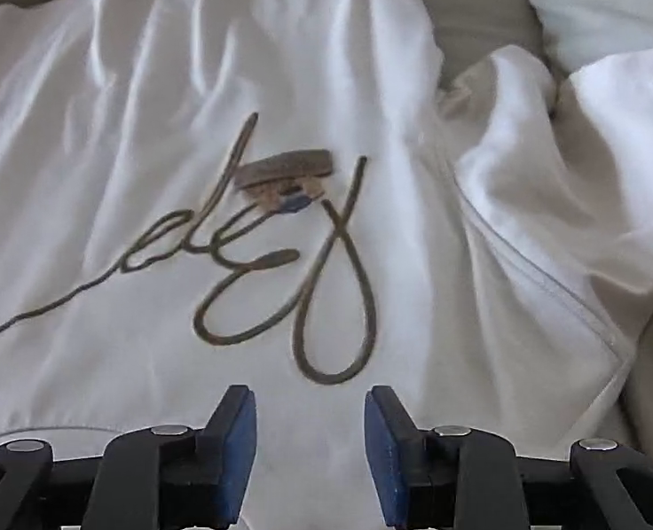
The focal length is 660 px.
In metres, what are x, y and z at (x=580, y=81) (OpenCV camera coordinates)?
(0.126, -0.090, 0.299)

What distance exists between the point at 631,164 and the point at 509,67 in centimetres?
9.1

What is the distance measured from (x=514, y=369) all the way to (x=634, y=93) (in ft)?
0.518

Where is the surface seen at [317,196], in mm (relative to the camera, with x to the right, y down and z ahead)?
(-4, -28, 268)

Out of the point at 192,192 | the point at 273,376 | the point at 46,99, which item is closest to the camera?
the point at 273,376

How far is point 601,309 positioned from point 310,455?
4.07 inches

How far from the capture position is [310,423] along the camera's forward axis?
0.188 metres

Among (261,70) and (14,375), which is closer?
(14,375)

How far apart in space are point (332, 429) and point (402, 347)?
0.110 ft

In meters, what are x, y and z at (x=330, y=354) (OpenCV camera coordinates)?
(0.001, 0.028, 0.207)

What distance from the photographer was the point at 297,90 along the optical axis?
0.340 metres

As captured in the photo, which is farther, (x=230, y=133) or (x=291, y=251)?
(x=230, y=133)

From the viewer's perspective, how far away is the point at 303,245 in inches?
9.77

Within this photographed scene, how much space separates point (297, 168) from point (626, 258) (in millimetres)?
143

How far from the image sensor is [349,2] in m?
0.396

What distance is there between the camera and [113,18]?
47.7 cm

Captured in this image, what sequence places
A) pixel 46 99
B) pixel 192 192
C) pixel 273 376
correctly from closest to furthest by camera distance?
pixel 273 376 → pixel 192 192 → pixel 46 99

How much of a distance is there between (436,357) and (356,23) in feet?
0.832

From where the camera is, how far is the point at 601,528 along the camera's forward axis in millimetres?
71

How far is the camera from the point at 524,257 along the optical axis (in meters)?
0.212

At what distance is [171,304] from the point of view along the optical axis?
9.47 inches

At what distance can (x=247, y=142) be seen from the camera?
1.025 ft

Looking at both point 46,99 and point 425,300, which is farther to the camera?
point 46,99
